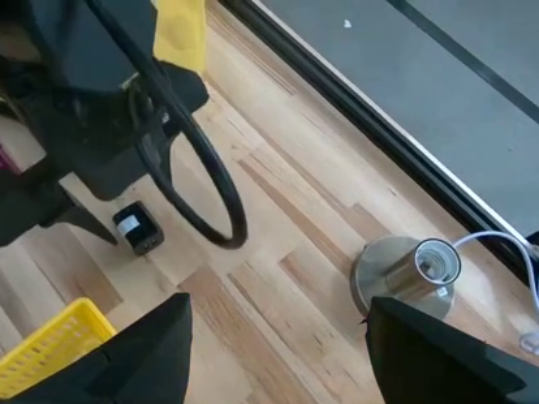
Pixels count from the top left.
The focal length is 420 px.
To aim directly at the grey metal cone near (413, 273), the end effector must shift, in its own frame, down.
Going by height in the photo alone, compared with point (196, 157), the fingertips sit lower.
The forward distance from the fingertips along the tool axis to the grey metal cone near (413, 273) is 23.2 centimetres.
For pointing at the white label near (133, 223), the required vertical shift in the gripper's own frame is down.
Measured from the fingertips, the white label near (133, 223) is 29.1 centimetres away.
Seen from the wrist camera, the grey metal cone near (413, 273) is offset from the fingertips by 13.4 centimetres to the right.
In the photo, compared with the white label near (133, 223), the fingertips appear lower.
